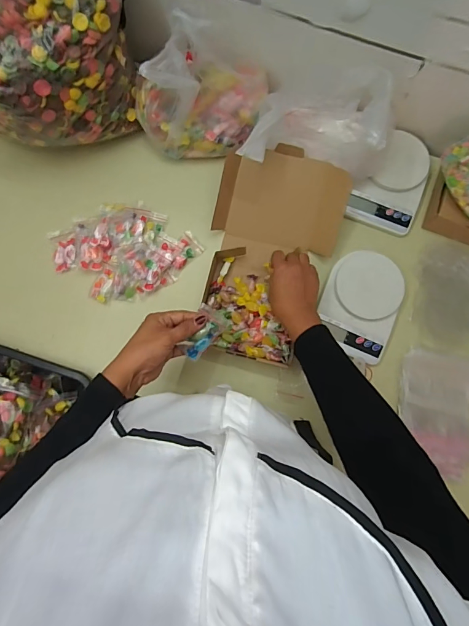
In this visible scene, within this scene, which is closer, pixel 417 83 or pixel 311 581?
pixel 311 581

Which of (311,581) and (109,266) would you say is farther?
(109,266)

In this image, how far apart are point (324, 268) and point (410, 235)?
16.6cm

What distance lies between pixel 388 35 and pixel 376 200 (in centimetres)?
25.1

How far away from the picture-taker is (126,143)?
0.680m

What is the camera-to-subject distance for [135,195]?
68.3cm

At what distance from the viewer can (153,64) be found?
536mm

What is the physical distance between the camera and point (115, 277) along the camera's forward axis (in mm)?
640

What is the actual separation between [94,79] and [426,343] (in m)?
0.679

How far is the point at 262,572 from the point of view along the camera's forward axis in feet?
0.716

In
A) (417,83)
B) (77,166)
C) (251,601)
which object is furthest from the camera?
(77,166)

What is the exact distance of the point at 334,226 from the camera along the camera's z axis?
2.086ft

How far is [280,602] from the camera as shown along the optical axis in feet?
0.680

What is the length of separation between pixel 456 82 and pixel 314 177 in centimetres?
27.3

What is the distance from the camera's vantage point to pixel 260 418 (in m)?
0.375

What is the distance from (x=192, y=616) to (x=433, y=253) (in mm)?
647

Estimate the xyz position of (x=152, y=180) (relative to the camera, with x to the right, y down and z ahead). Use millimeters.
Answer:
(-155, -251, 679)

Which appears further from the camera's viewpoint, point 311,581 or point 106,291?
point 106,291

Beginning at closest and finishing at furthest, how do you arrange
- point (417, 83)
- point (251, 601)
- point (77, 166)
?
point (251, 601) < point (417, 83) < point (77, 166)

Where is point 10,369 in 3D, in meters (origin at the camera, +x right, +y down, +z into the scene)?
(-0.444, 0.109, 0.725)

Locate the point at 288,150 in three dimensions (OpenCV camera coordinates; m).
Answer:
(0.090, -0.275, 0.612)

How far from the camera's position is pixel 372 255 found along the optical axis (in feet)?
2.080

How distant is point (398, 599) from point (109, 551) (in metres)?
0.157
